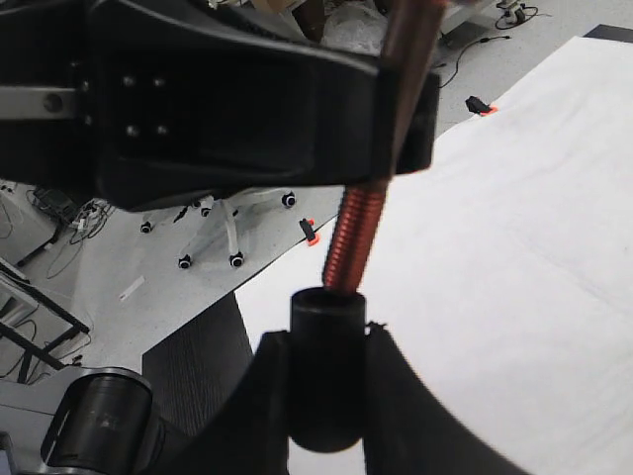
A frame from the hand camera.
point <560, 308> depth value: 42.2 cm
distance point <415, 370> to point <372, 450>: 38.3 cm
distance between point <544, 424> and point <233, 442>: 36.3 cm
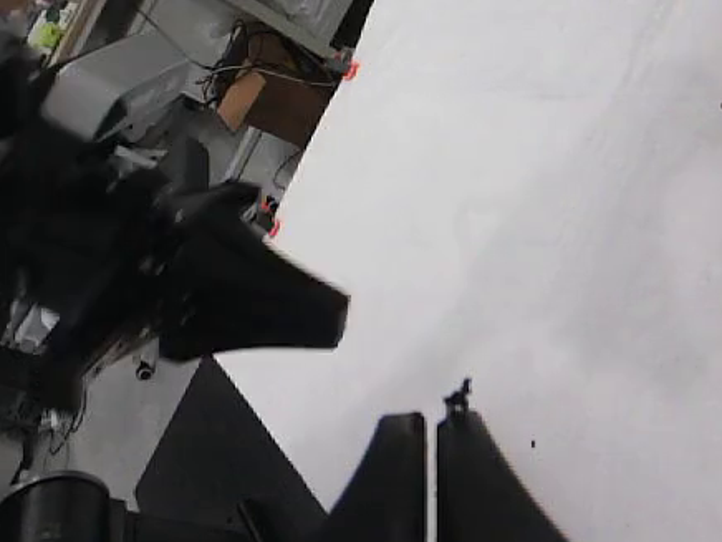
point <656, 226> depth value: 40.7 cm
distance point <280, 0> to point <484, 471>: 278.0 cm
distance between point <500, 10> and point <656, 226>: 26.7 cm
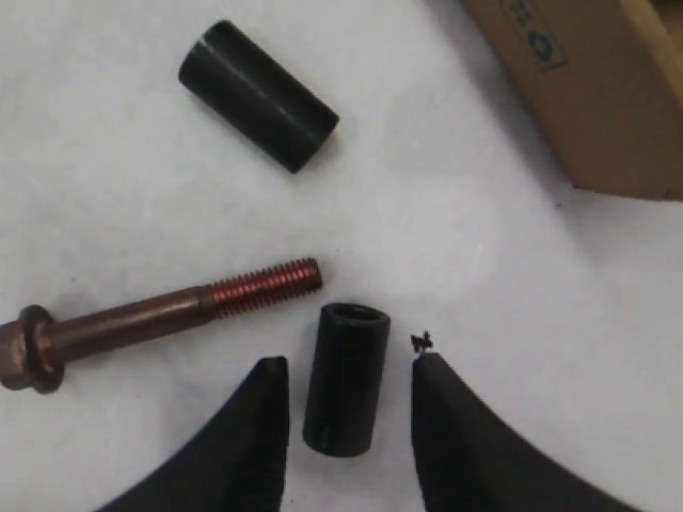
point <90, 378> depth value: 14.2 cm
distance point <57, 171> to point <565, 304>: 14.8 cm
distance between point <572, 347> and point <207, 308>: 11.2 cm
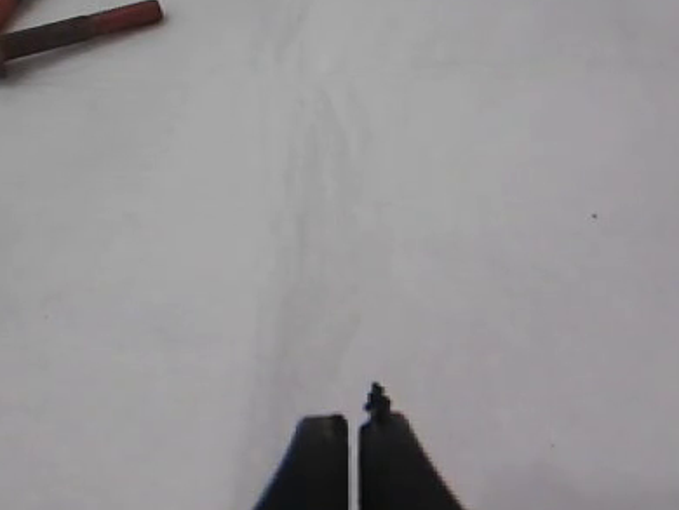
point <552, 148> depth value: 30.2 cm
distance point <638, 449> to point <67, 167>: 20.8 cm
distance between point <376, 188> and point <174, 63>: 10.8 cm
